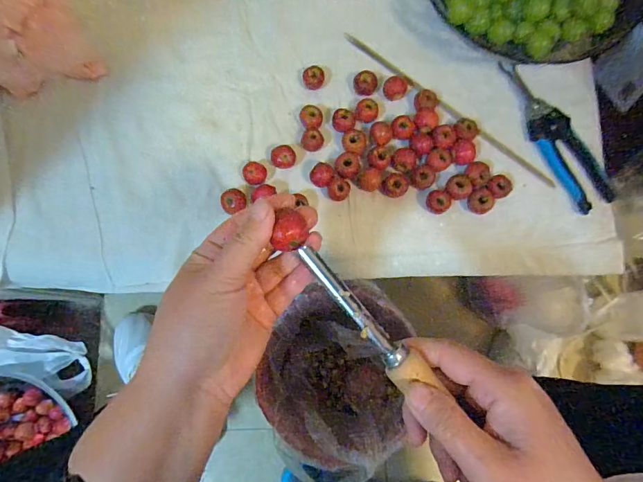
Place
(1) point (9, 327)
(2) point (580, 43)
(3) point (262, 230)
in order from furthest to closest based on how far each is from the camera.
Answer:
1. (1) point (9, 327)
2. (2) point (580, 43)
3. (3) point (262, 230)

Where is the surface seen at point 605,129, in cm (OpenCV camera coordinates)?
(37.9, -14.9, 53.2)

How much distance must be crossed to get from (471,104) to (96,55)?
1.431 feet

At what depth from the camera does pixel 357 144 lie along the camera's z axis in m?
0.43

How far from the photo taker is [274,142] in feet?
1.46

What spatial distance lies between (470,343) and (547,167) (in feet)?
1.22

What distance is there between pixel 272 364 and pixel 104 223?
255 mm

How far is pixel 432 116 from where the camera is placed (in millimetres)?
437

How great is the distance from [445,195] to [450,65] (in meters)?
0.16

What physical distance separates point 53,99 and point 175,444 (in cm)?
42.3

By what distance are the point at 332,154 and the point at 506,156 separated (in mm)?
191

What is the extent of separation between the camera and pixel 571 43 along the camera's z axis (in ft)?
1.42

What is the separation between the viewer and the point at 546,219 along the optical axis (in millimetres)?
432

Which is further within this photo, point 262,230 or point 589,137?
point 589,137

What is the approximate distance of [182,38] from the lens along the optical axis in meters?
0.47

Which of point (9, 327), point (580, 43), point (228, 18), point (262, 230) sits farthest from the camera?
point (9, 327)

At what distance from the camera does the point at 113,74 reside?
0.46 meters

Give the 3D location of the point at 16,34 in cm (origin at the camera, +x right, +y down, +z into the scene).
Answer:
(-34.3, -23.3, 45.0)

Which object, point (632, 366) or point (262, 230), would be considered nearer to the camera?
point (262, 230)

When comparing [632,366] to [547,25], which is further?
[632,366]

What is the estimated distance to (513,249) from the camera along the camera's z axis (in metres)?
0.43

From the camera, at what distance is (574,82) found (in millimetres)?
441

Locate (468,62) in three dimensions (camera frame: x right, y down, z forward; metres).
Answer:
(0.169, -0.205, 0.458)
